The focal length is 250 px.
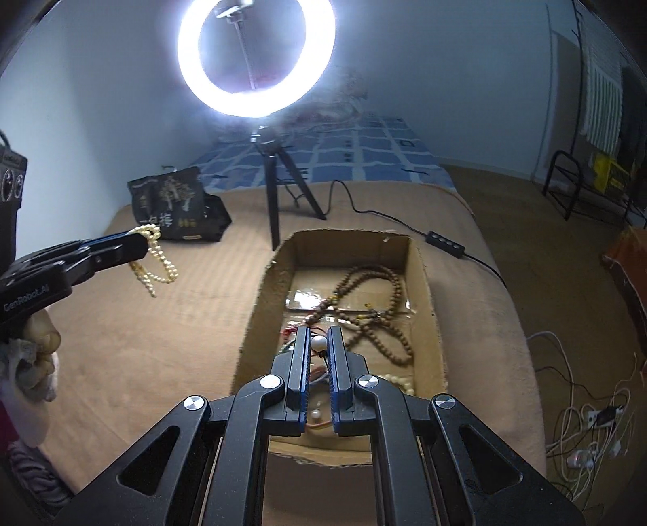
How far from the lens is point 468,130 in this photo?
1229 millimetres

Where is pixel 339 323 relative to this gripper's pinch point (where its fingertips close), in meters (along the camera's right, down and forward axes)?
(0.024, 0.028, 0.159)

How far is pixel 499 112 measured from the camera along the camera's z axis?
106.3 centimetres

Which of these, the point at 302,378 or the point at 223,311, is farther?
the point at 223,311

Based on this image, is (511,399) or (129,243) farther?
(511,399)

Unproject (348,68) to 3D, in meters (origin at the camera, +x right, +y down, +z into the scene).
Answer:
(0.131, -0.865, 0.811)

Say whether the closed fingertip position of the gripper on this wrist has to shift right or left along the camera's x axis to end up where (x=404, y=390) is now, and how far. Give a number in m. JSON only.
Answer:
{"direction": "right", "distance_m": 0.084}

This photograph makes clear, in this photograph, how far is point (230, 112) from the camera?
31.7 cm

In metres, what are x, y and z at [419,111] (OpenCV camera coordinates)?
(0.624, -0.976, 1.228)

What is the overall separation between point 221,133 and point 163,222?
826mm

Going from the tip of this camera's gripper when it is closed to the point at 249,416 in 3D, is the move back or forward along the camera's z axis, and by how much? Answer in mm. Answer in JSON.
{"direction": "back", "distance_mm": 68}

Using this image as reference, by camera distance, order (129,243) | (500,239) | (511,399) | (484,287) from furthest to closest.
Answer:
(500,239) > (484,287) > (511,399) > (129,243)

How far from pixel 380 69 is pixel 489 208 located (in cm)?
99.9

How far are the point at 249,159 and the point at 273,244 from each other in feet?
1.80

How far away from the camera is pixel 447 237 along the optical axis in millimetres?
396

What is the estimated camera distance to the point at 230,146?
40.04 inches

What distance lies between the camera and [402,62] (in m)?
1.02

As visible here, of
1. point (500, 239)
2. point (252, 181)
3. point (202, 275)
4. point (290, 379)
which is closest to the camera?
point (290, 379)

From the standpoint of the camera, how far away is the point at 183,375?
0.831ft

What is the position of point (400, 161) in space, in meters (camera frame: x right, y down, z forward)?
(0.253, -0.331, 0.689)

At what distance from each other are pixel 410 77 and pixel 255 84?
1345 mm

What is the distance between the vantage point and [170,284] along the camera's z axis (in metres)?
0.37

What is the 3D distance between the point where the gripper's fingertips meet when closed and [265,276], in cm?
15.9

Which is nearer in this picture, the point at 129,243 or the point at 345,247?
the point at 129,243

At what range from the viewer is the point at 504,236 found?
0.89 metres

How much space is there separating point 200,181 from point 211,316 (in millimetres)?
231

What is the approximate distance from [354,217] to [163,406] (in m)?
0.43
